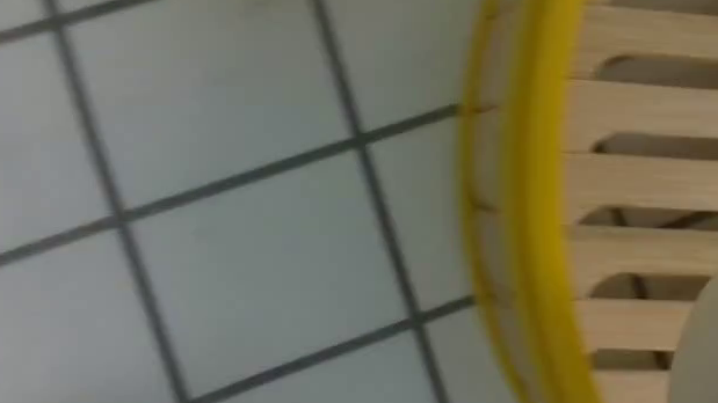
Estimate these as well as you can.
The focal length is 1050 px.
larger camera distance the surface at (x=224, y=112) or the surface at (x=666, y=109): The surface at (x=224, y=112).
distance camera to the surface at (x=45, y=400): 8.6in.
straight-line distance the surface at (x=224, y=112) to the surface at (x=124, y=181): 0.9in.
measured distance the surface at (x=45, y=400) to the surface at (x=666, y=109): 5.3in.
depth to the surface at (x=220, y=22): 8.6in.
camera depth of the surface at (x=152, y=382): 8.7in.
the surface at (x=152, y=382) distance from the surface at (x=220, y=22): 2.9in.
